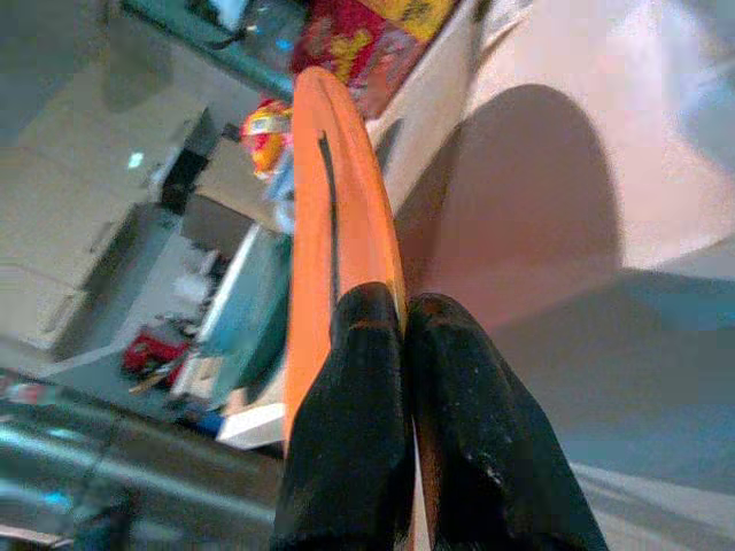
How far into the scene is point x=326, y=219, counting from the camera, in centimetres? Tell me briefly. The estimated depth of point x=326, y=219 from the camera is 20.5 cm.
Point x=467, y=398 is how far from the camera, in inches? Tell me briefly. The camera sees point x=467, y=398 at a depth of 2.5 in.
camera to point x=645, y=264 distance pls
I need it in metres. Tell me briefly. Seen from the camera, point x=645, y=264 lies at a depth of 0.114 m.
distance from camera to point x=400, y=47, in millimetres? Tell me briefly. From where the picture was taken, point x=400, y=47 is about 462 mm away.
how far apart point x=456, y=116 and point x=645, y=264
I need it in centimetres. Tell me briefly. The vector from point x=456, y=116 to point x=645, y=264 has a length of 19.5 cm.
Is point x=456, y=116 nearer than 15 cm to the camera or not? No
